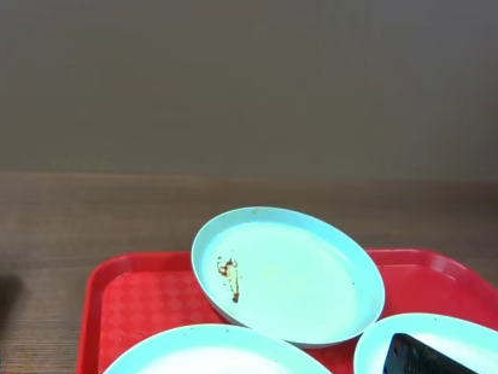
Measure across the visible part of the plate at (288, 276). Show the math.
True size ≈ 18.1 cm
Opposite edges: (194, 242), (382, 308)
Apparent size = √((382 − 194)² + (308 − 242)²) = 199 px
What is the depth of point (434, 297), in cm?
39.9
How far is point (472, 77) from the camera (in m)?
0.60
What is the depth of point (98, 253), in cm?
42.4
